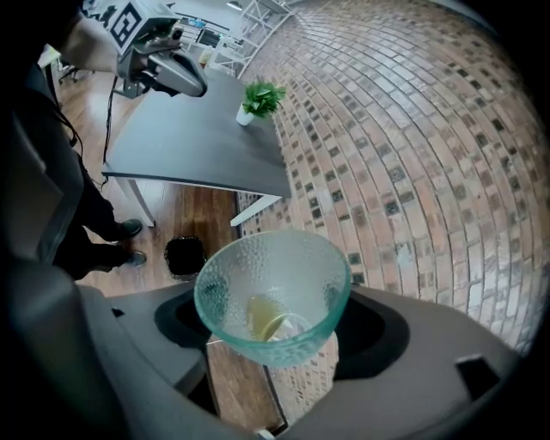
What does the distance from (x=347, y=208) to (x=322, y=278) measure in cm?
45.8

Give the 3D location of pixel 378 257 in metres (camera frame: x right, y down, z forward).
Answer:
(0.361, 0.138, 0.369)

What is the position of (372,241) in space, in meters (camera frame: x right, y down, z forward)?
(0.345, 0.086, 0.390)

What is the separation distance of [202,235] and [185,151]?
79.0cm

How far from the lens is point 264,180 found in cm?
60.1

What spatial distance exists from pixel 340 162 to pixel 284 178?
12.29 inches

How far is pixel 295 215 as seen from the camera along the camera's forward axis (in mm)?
676

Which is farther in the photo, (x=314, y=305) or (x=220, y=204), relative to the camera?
(x=220, y=204)

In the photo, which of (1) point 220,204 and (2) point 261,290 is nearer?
(2) point 261,290

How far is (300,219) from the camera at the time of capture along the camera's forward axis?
2.134 feet

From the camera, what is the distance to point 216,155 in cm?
47.7

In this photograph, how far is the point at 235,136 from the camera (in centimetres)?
57.4

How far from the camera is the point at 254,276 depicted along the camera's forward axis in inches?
4.12

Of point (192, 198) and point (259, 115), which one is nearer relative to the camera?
point (259, 115)

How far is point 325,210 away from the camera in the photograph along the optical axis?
1.780 ft

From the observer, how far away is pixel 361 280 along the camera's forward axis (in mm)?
407

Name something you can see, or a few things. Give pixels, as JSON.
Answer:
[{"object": "pale green dimpled glass cup", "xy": [272, 284]}]

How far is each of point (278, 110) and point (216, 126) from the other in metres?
0.550
